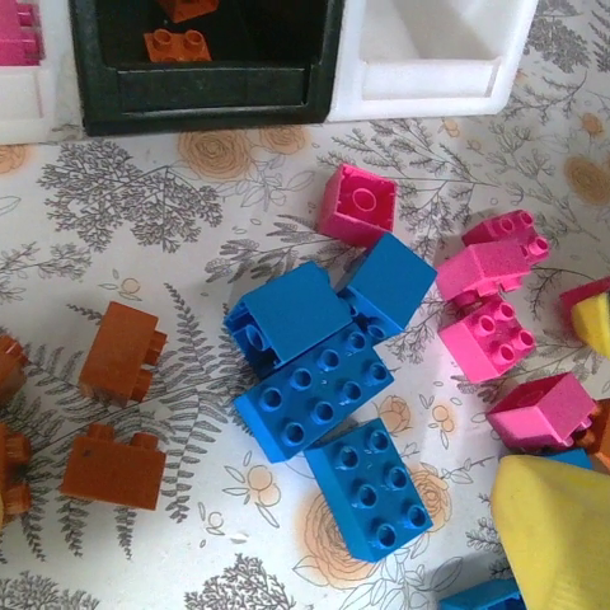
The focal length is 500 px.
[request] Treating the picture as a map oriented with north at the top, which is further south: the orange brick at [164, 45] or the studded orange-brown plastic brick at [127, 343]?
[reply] The studded orange-brown plastic brick
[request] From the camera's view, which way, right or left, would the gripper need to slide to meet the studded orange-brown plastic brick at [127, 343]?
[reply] Left
